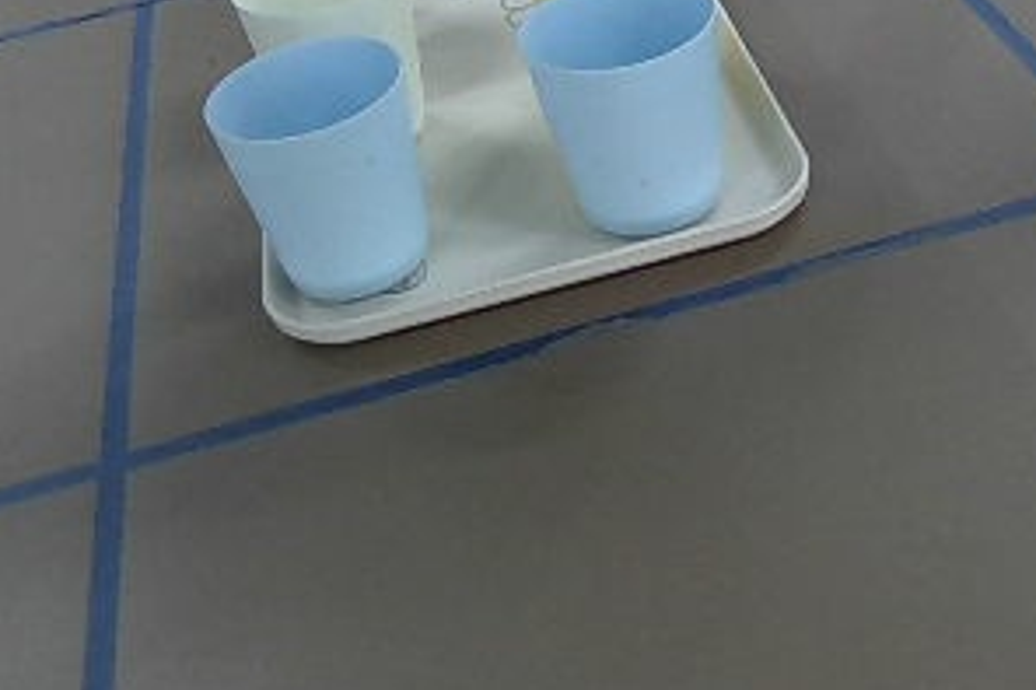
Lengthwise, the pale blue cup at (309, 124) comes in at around 10.2 cm.
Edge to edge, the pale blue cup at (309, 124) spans 6.6 cm.
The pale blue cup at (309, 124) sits 64.0 cm from the camera.
